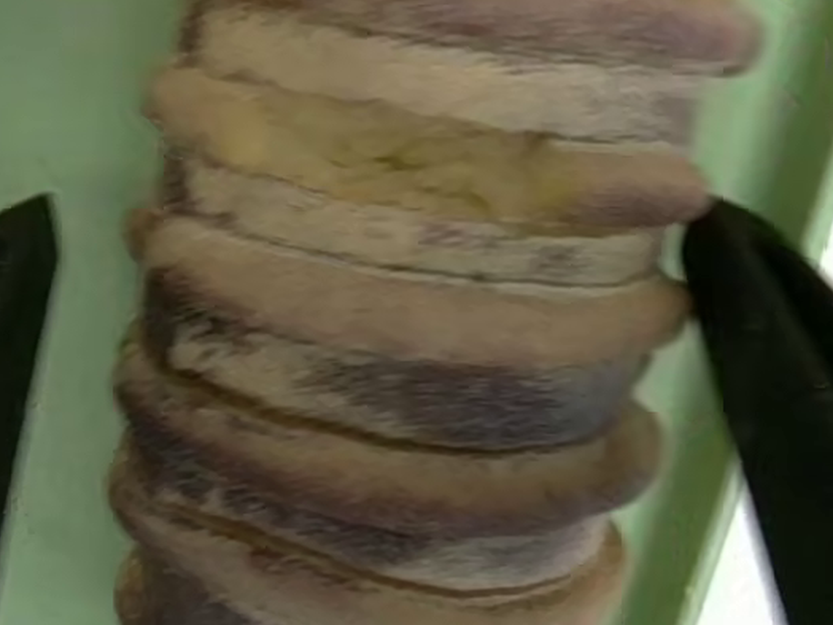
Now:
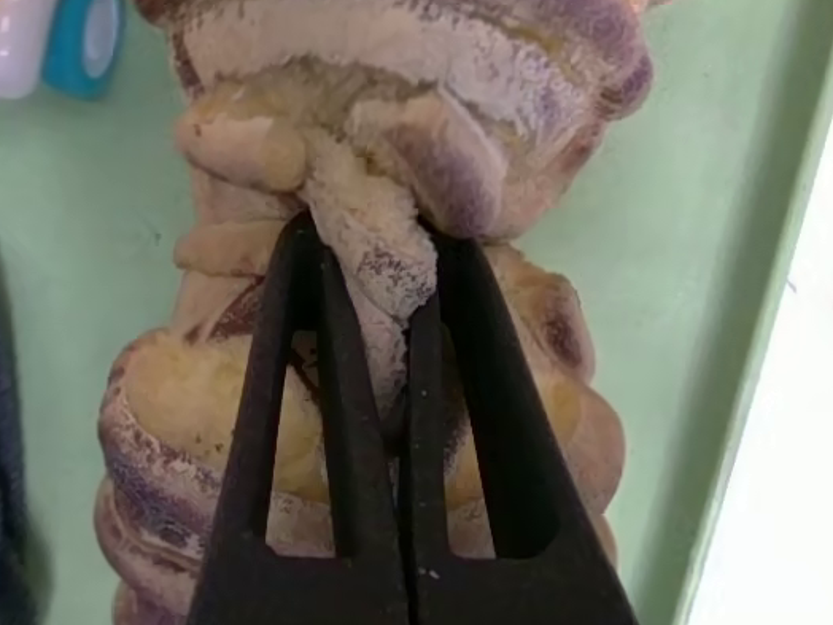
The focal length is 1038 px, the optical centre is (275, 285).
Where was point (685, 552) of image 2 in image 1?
[677, 569]
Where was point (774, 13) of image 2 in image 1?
out of view
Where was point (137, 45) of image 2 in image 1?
out of view
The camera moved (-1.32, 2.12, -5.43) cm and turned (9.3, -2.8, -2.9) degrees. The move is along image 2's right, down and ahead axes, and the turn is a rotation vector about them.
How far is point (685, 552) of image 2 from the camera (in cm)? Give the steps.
In image 1: (677, 569)
Lens distortion: small
Without the rotation = (677, 569) rotated by (-9.3, 2.8, 2.9) degrees = (744, 792)
Parallax in y = 792 - 552 = 240 px
Pixels from centre = 792 - 285 = 507 px
Depth = (focal length * move down - pixels from centre * move ahead) / parallax = (1038 * 2.12 - 507 * (-5.43)) / 240 = (2200.56 - (-2753.01)) / 240 = 4953.57 / 240 = 20.6 cm
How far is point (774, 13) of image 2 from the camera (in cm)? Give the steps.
In image 1: out of view, so can't triangulate
Depth ~ 19.3 cm
